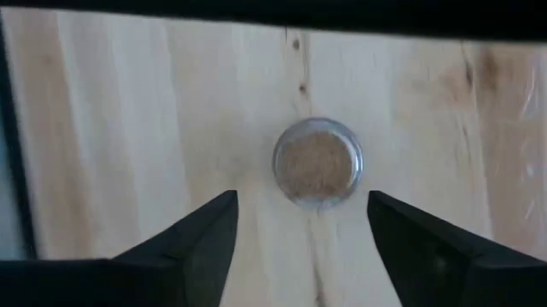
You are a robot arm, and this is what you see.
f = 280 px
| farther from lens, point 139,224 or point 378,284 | point 139,224 |
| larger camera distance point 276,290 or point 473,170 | point 276,290 |
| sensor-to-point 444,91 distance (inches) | 6.0 |
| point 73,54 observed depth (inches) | 8.5 |
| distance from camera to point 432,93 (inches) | 6.1 |
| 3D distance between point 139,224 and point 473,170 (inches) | 8.9 |
